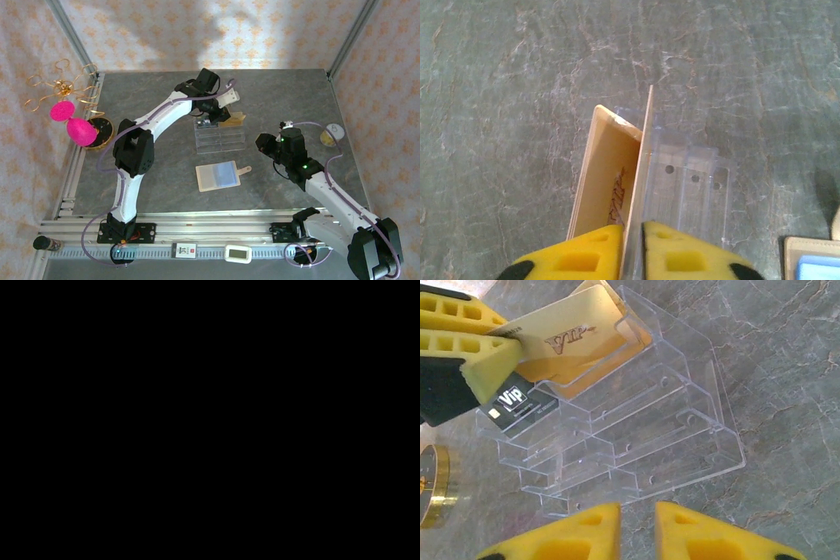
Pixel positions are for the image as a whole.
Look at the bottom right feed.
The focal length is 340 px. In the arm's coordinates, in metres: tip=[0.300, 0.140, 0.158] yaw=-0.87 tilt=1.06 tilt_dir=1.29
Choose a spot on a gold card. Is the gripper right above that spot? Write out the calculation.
Gold card: pixel (573, 330)
Spot straight below the gripper: (818, 515)
Offset right in the picture ≈ -0.084 m
Offset up in the picture ≈ 0.106 m
Picture right, in the arm's axes = (cos(yaw), sin(yaw)) = (cos(-0.87), sin(-0.87)) = (0.645, -0.764)
Picture up, in the arm's axes = (-sin(yaw), cos(yaw)) = (0.764, 0.645)
Move = offset right × picture right + offset up × picture up = -0.084 × (0.645, -0.764) + 0.106 × (0.764, 0.645) = (0.027, 0.133) m
Goal = tip + move = (0.300, 0.140) + (0.027, 0.133) = (0.327, 0.273) m
Distance to move = √(0.027² + 0.133²) = 0.136 m
Lined up (within 0.02 m)? 0.136 ≥ 0.02, so no
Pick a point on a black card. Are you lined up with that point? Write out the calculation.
Black card: pixel (513, 403)
Spot straight below the gripper: (818, 515)
Offset right in the picture ≈ -0.197 m
Offset up in the picture ≈ 0.092 m
Picture right, in the arm's axes = (cos(yaw), sin(yaw)) = (cos(-0.87), sin(-0.87)) = (0.645, -0.764)
Picture up, in the arm's axes = (-sin(yaw), cos(yaw)) = (0.764, 0.645)
Move = offset right × picture right + offset up × picture up = -0.197 × (0.645, -0.764) + 0.092 × (0.764, 0.645) = (-0.057, 0.210) m
Goal = tip + move = (0.300, 0.140) + (-0.057, 0.210) = (0.243, 0.350) m
Distance to move = √((-0.057)² + 0.210²) = 0.218 m
Lined up (within 0.02 m)? 0.218 ≥ 0.02, so no
